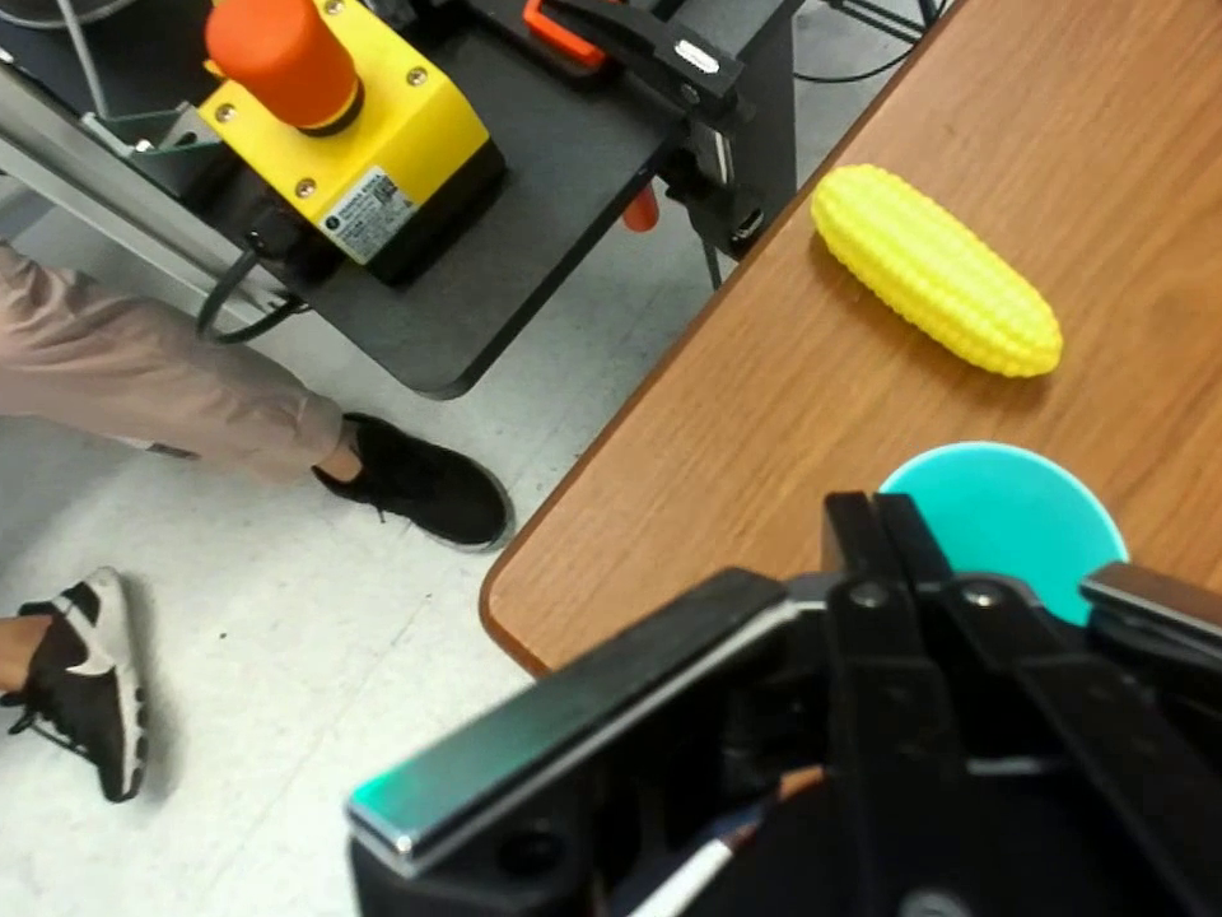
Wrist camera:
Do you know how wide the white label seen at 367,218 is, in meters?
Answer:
0.030 meters
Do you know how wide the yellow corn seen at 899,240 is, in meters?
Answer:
0.032 meters
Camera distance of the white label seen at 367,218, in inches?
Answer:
13.5 inches
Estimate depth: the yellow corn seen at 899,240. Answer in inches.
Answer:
11.2 inches
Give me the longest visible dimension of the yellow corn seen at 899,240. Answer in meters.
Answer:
0.092 meters
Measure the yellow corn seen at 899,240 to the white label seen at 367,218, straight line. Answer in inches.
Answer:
7.7 inches
